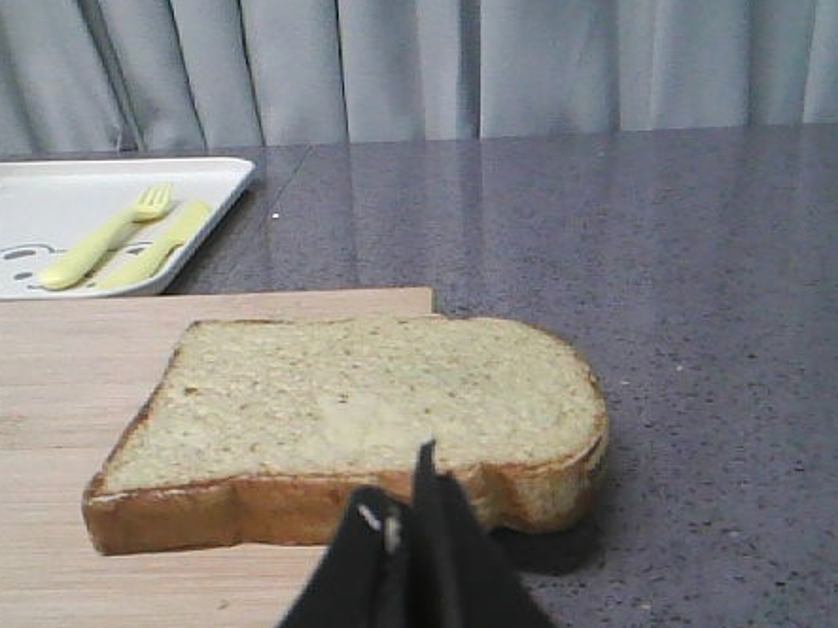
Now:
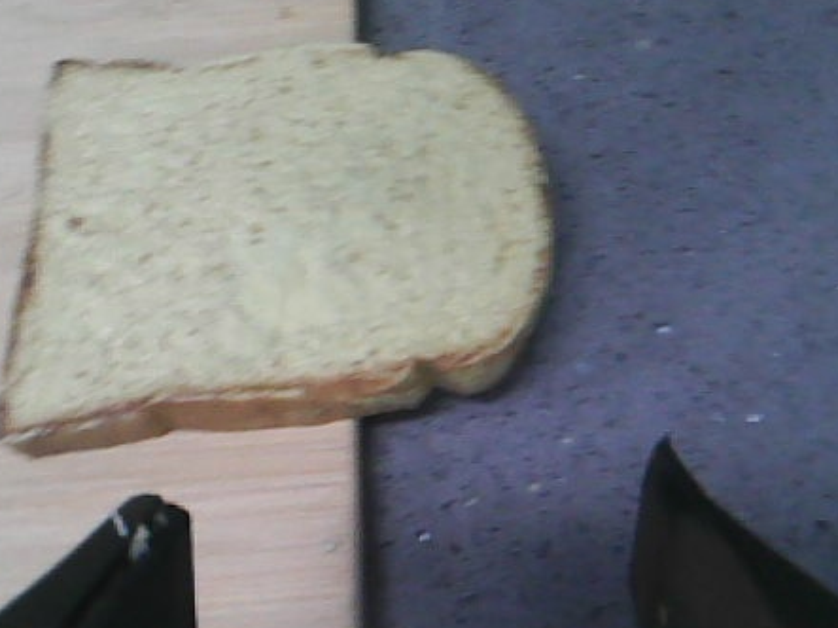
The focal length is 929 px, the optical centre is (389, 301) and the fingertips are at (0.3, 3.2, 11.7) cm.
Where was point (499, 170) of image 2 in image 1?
[555, 374]
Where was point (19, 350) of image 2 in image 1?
[123, 451]
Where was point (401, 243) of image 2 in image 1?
[470, 406]
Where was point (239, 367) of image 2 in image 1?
[317, 464]
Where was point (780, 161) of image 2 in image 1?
[820, 434]
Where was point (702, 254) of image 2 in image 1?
[760, 486]
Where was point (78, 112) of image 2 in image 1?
[206, 341]
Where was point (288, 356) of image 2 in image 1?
[363, 459]
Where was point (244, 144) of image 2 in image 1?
[338, 356]
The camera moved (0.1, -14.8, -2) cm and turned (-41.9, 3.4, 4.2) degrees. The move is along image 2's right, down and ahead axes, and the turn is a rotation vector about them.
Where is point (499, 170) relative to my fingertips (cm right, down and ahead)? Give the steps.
Match in image 1: (555, 374)
Lens distortion: small
Corrected for the turn = (555, 374) rotated by (41.9, -3.4, -4.2) degrees = (507, -421)
Shift in y = -421 - 170 = -591 px
Pixels from centre = -421 - 301 = -722 px
Depth = (focal length * move down - pixels from centre * move ahead) / shift = (929 * (-14.8) - (-722) * (-2)) / (-591) = (-13749.2 - 1444) / (-591) = -15193.2 / (-591) = 25.7 cm
Right of the camera = (x - centre x) * depth / focal length = (499 - 389) * 25.7 / 929 = 3.0 cm
Down from the camera = (y - centre y) * depth / focal length = (170 - 301) * 25.7 / 929 = -3.6 cm
From the fingertips = (right, down, depth) - fingertips = (3.0, -3.6, 25.7) - (0.3, 3.2, 11.7) = (2.7, -6.8, 14.0) cm
Between the fingers? no
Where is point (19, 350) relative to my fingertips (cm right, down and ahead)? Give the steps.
Match in image 1: (123, 451)
Lens distortion: small
Corrected for the turn = (123, 451) rotated by (41.9, -3.4, -4.2) degrees = (-5, -272)
Shift in y = -272 - 350 = -622 px
Pixels from centre = -272 - 301 = -573 px
Depth = (focal length * move down - pixels from centre * move ahead) / shift = (929 * (-14.8) - (-573) * (-2)) / (-622) = (-13749.2 - 1146) / (-622) = -14895.2 / (-622) = 23.9 cm
Right of the camera = (x - centre x) * depth / focal length = (19 - 389) * 23.9 / 929 = -9.5 cm
Down from the camera = (y - centre y) * depth / focal length = (350 - 301) * 23.9 / 929 = 1.3 cm
From the fingertips = (right, down, depth) - fingertips = (-9.5, 1.3, 23.9) - (0.3, 3.2, 11.7) = (-9.8, -1.9, 12.2) cm
Between the fingers? no
